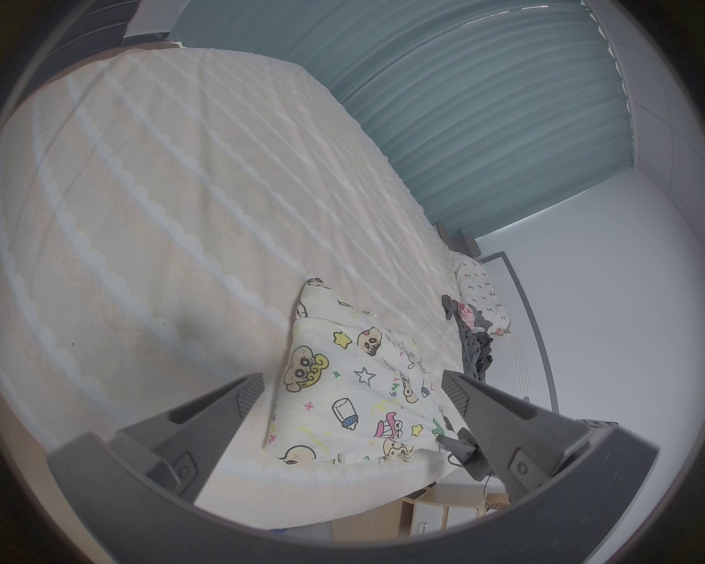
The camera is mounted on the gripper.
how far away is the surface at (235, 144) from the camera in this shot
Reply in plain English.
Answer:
That's 23.0 centimetres.
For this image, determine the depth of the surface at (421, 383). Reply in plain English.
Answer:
26.9 centimetres.
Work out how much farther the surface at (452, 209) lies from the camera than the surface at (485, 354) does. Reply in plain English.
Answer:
Just about 78.4 centimetres.
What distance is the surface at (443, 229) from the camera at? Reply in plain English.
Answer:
Looks like 175.8 centimetres.
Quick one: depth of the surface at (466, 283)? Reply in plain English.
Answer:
Estimated at 120.0 centimetres.
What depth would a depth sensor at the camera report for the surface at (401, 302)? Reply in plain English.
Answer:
45.2 centimetres.
